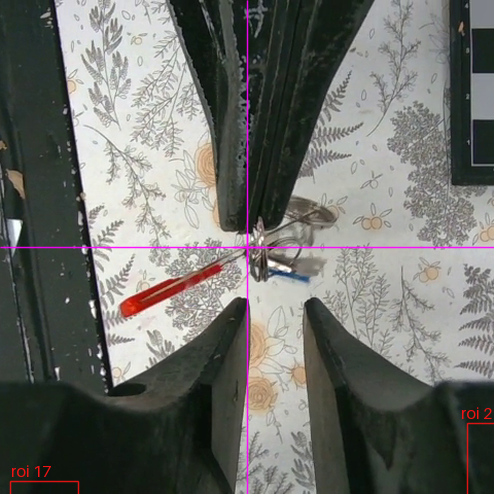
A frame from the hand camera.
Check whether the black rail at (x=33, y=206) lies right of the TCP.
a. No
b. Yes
a
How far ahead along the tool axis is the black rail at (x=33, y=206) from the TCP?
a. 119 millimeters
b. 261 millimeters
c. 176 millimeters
c
